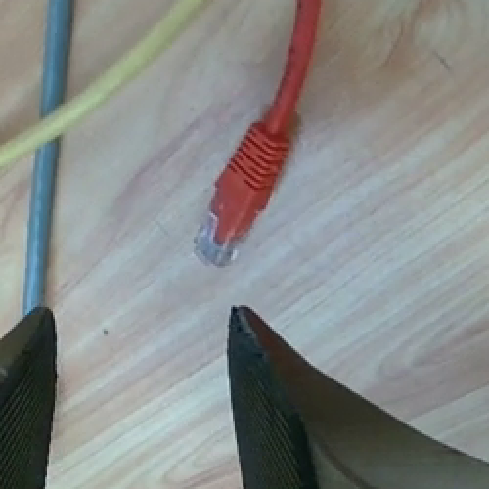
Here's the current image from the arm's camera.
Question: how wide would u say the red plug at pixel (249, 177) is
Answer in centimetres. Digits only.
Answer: 1.4

